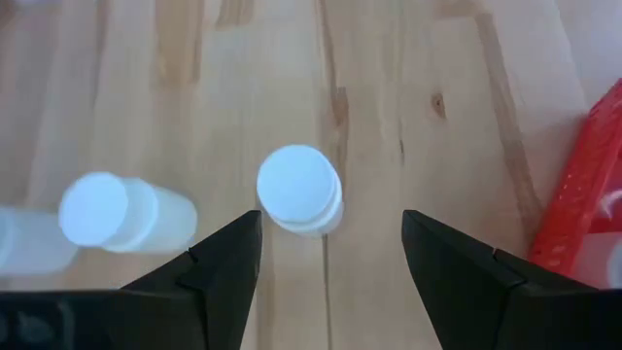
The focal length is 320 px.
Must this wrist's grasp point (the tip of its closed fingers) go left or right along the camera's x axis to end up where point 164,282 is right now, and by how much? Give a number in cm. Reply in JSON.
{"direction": "left", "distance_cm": 3.8}

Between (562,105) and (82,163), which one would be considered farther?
(82,163)

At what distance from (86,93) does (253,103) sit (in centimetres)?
14.2

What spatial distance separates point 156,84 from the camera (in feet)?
0.816

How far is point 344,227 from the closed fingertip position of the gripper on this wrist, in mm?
95

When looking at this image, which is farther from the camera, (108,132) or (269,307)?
(108,132)

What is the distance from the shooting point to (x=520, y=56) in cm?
21.5

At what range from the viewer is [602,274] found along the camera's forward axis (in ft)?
0.428

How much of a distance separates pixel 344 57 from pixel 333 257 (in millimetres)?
142

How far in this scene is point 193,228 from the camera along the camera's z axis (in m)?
0.212

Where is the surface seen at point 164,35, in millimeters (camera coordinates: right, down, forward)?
(-120, -114, 260)

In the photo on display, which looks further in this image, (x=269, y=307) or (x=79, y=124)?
(x=79, y=124)

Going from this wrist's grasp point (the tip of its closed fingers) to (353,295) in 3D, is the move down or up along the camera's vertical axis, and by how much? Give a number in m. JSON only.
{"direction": "down", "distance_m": 0.055}

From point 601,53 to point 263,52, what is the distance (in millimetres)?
232

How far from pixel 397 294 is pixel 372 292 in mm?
15

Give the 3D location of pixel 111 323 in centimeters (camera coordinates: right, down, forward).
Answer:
(-2.3, 1.7, 3.6)

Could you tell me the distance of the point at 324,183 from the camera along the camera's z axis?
13.9 cm

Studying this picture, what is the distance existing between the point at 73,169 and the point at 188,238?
11.3 centimetres

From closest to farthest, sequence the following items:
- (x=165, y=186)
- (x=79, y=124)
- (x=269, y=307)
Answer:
(x=269, y=307)
(x=165, y=186)
(x=79, y=124)

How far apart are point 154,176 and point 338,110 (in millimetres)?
141

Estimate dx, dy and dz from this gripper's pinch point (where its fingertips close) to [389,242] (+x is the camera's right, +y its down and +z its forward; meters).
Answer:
(0.039, 0.025, 0.087)

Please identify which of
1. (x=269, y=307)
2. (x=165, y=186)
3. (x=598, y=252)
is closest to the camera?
(x=598, y=252)

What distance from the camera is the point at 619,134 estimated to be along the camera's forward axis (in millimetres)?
140

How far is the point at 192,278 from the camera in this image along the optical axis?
6.2cm

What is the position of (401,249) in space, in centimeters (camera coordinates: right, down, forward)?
(5.7, 4.7, 19.4)

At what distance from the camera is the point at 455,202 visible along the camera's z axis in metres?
0.197

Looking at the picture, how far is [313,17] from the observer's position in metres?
0.245
